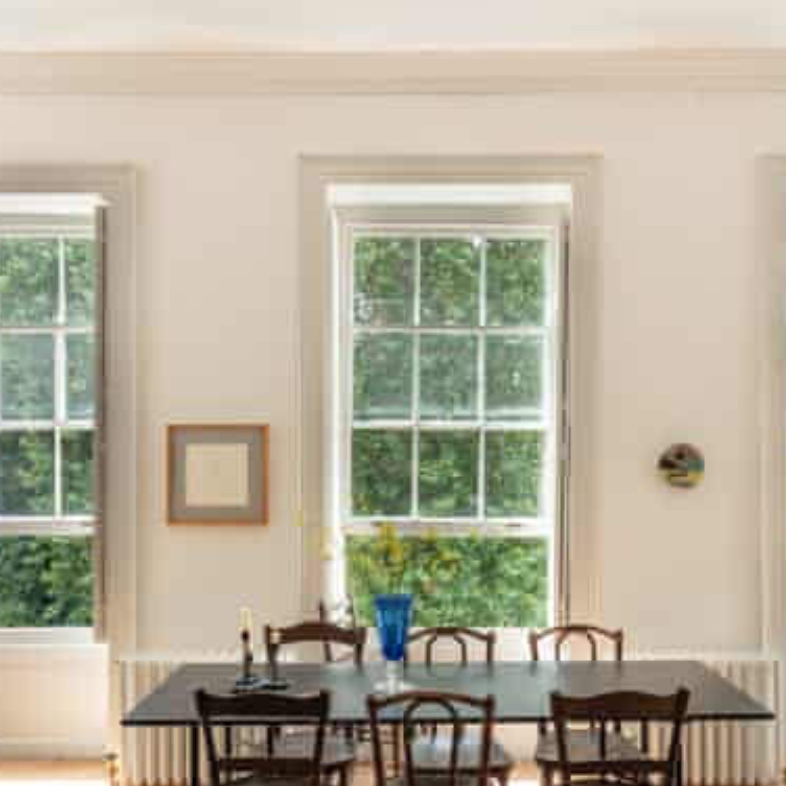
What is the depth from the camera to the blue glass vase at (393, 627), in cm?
352.0
